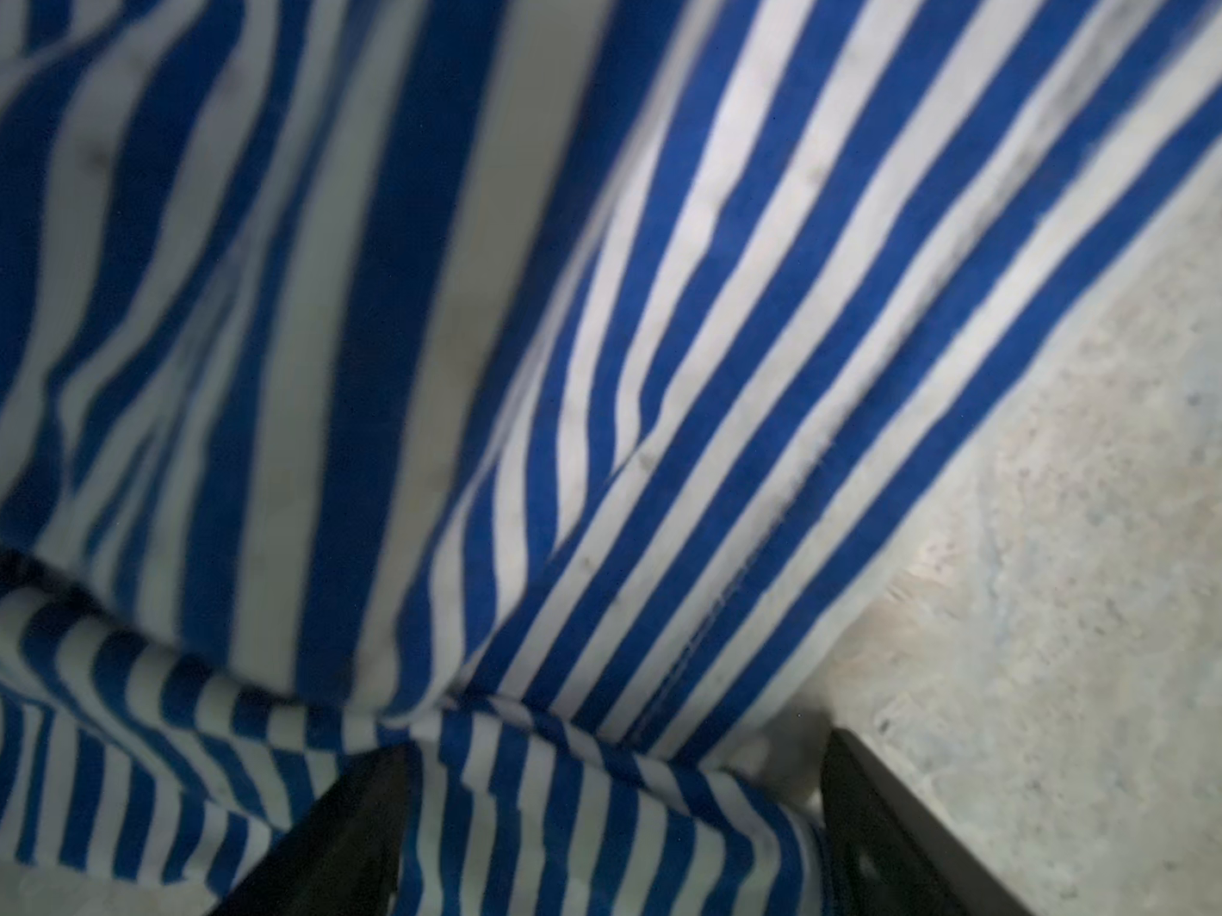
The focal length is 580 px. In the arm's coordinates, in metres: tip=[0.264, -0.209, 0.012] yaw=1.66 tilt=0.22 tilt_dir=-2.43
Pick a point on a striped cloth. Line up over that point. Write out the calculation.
Striped cloth: at (605, 795)
Where the gripper would land: (610, 758)
Gap right in the image ≈ 0.000 m
Gap up in the image ≈ -0.004 m
Image right, in the arm's axes = (cos(yaw), sin(yaw)) = (cos(1.66), sin(1.66)) = (-0.089, 0.996)
Image up, in the arm's axes = (-sin(yaw), cos(yaw)) = (-0.996, -0.089)
Move = gap right × image right + gap up × image up = 0.000 × (-0.089, 0.996) + (-0.004) × (-0.996, -0.089) = (0.004, 0.000) m
Target = tip + move = (0.264, -0.209) + (0.004, 0.000) = (0.268, -0.209) m
Length of the move = √(0.004² + 0.000²) = 0.004 m
Lined up before moving (within 0.02 m)? 0.004 < 0.02, so yes
